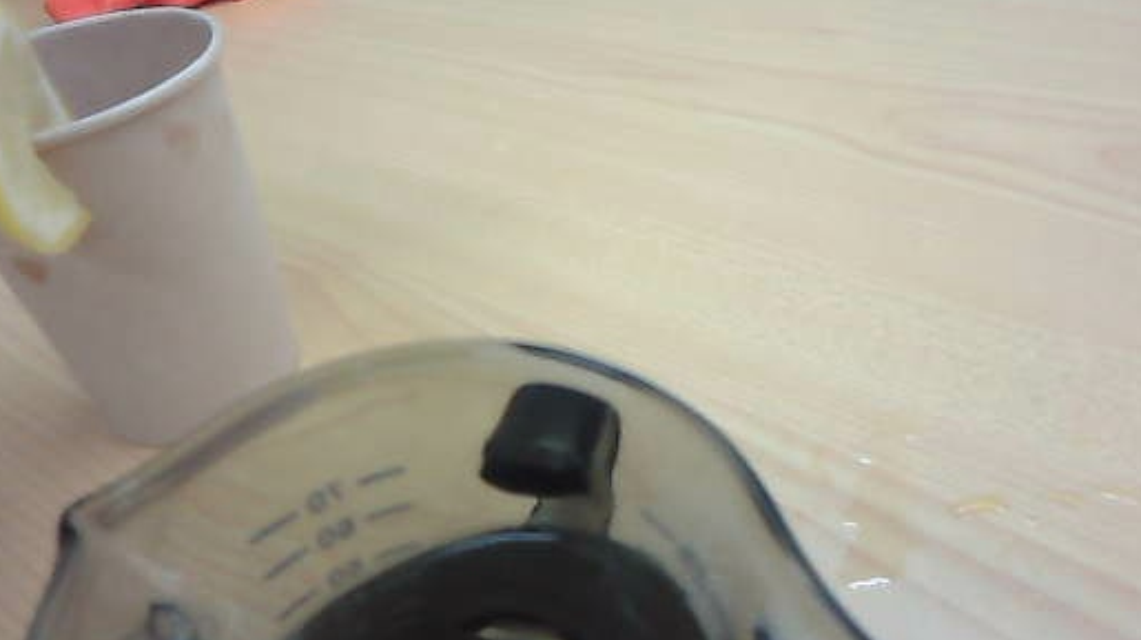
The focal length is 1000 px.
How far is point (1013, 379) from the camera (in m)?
0.231
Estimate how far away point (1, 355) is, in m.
0.308
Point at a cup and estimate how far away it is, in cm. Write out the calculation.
Location: (165, 313)
Opposite edges: (49, 75), (238, 397)
Span in pixels = sqrt((238 - 49)^2 + (397 - 75)^2) = 373 px
Actual span ≈ 9.6 cm
Depth = focal length * actual span / span in pixels = 1000 * 9.6 / 373 = 25.7 cm
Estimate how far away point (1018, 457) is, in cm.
21.2
